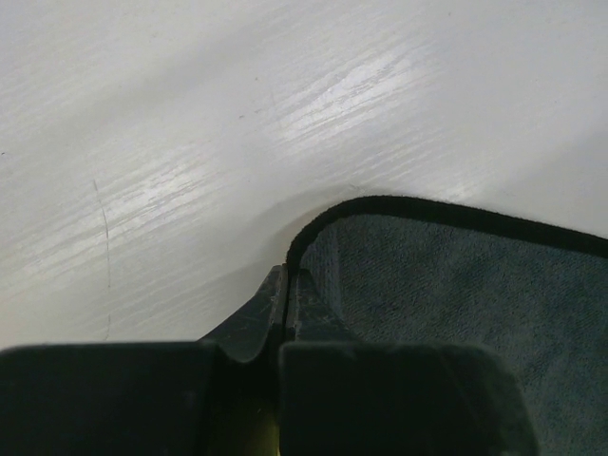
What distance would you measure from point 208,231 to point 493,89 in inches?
5.48

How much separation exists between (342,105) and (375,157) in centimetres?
2.6

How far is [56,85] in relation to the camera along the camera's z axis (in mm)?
138

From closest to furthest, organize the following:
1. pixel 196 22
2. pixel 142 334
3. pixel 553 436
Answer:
pixel 196 22 < pixel 142 334 < pixel 553 436

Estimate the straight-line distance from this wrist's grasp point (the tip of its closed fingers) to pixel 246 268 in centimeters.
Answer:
2.4

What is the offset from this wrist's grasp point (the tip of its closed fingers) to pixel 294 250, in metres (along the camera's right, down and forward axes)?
(0.001, -0.009, 0.011)

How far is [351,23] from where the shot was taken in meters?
0.15

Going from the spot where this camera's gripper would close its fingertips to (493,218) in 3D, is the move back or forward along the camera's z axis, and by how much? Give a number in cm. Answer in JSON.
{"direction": "forward", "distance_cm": 2.2}

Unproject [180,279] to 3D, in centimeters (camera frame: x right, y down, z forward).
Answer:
(-5.4, 2.0, 15.9)

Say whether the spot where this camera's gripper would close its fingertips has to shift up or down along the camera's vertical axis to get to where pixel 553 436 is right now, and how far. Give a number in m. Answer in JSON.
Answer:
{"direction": "down", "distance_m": 0.093}

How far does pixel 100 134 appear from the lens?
0.14 m

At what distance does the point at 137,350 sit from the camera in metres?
0.03

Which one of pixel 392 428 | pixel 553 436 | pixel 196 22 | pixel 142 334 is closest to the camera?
pixel 392 428

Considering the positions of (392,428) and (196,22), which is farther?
(196,22)

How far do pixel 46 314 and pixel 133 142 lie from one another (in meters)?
0.08

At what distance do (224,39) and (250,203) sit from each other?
6.5 cm

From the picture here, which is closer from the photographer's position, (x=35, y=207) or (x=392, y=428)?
(x=392, y=428)

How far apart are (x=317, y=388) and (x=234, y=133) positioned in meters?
0.13

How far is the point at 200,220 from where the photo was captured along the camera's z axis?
0.510 ft

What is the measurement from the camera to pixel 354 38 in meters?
0.15

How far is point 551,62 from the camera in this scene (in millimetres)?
165

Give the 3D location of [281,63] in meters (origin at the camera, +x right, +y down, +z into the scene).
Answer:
(-0.010, -0.068, 0.148)

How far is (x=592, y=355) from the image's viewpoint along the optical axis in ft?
0.63

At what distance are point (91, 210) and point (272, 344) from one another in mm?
113

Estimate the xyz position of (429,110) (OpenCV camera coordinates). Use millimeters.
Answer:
(54, -53, 161)

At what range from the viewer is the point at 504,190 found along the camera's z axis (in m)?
0.17

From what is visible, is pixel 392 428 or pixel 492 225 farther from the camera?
pixel 492 225
